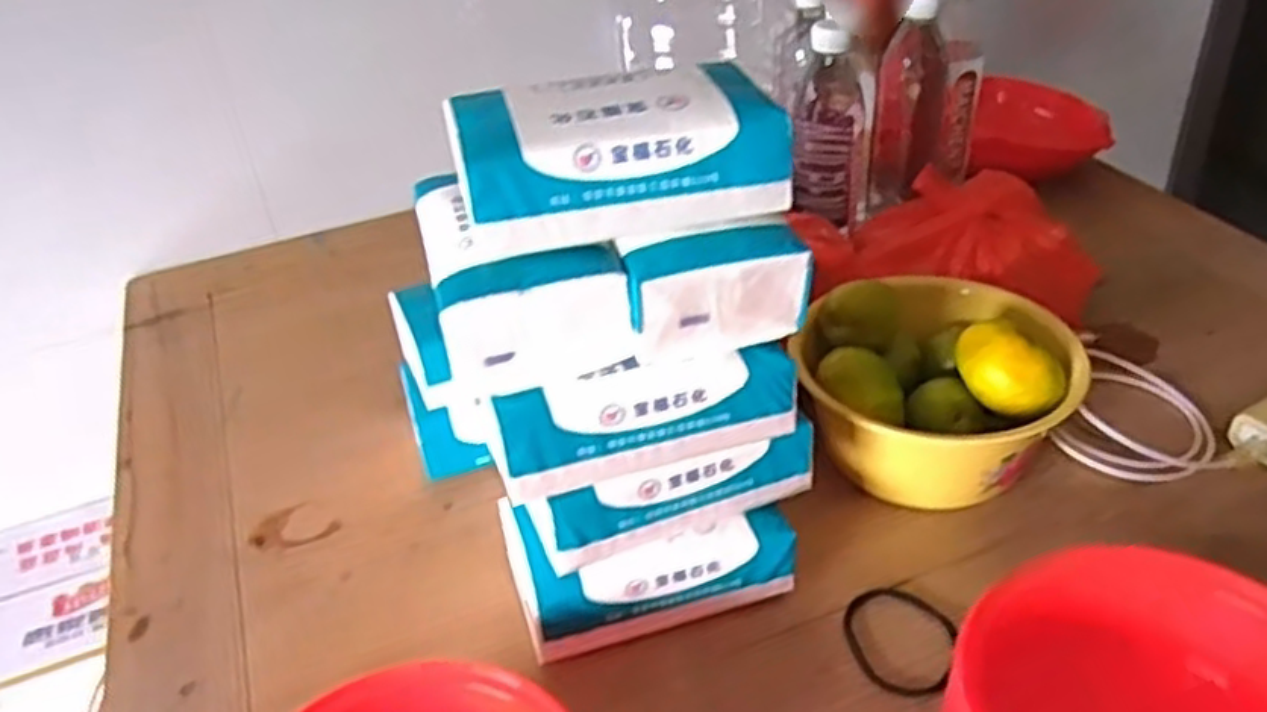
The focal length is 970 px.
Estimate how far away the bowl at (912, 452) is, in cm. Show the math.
Opposite edges: (798, 380), (1092, 380)
Actual size ≈ 19.8 cm
Apparent size = 1092 − 798 = 294 px
Depth = focal length × actual size ÷ apparent size = 970 × 19.8 ÷ 294 = 65.3 cm
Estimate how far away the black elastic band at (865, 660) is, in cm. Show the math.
Opposite edges: (843, 635), (958, 635)
Actual size ≈ 6.6 cm
Apparent size = 958 − 843 = 115 px
Depth = focal length × actual size ÷ apparent size = 970 × 6.6 ÷ 115 = 55.7 cm
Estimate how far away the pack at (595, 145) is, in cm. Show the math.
Opposite edges: (457, 179), (792, 134)
Actual size ≈ 16.9 cm
Apparent size = √((792 − 457)² + (179 − 134)²) = 338 px
Depth = focal length × actual size ÷ apparent size = 970 × 16.9 ÷ 338 = 48.5 cm
